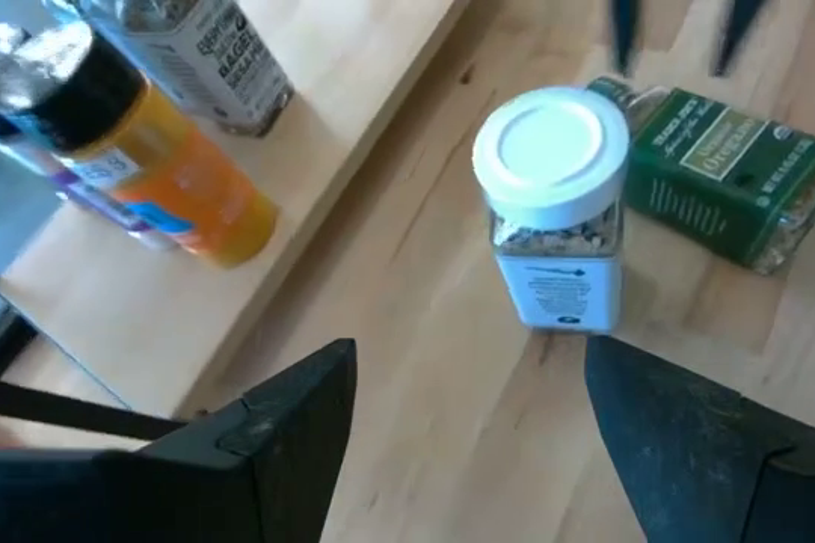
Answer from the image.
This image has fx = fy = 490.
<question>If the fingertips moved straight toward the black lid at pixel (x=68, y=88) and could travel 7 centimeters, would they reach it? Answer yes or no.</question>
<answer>no</answer>
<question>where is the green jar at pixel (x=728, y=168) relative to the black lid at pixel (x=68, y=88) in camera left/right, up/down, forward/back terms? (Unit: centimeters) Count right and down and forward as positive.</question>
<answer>[23.4, 2.0, 2.8]</answer>
